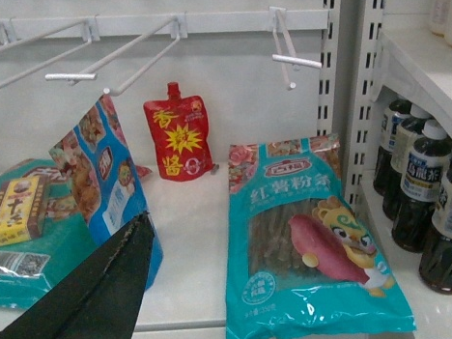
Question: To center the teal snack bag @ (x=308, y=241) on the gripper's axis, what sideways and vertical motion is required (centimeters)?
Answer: 3.7 centimeters to the right / 27.7 centimeters down

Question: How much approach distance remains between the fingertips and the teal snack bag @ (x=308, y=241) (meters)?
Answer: 0.274 meters

